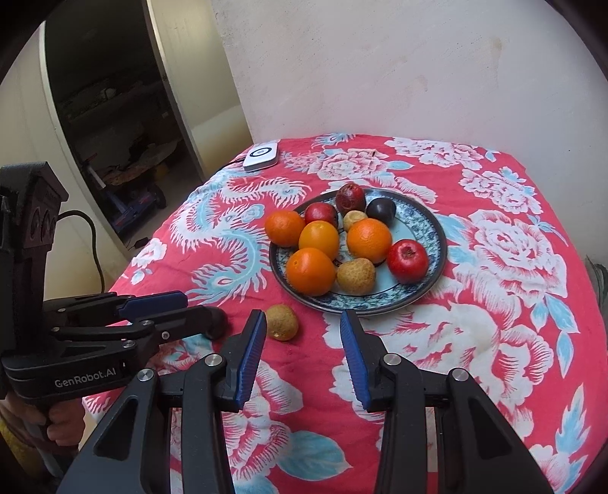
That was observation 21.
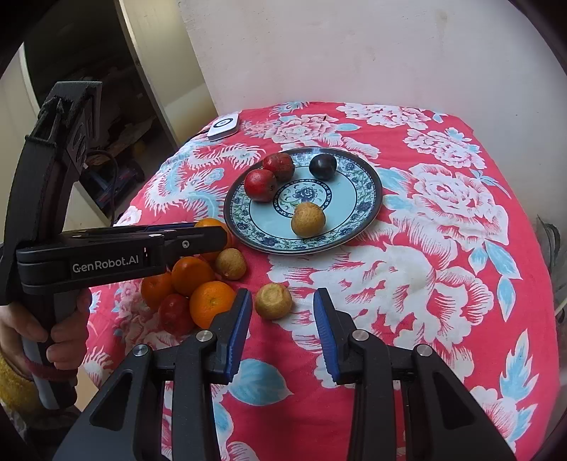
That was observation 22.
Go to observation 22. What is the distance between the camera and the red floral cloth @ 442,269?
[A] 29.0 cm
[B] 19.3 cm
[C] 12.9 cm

[C]

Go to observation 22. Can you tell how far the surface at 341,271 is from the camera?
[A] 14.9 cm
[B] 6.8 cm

[A]

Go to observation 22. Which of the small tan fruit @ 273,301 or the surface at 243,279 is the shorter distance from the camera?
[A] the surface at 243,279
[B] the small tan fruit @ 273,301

[B]

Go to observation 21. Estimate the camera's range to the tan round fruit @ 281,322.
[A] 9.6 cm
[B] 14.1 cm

[B]

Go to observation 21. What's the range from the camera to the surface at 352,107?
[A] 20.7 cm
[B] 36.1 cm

[B]

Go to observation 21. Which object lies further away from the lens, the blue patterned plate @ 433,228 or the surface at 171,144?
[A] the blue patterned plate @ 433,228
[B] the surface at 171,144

[B]

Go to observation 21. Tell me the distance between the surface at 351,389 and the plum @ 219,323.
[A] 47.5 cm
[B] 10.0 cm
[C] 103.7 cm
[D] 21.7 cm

[B]

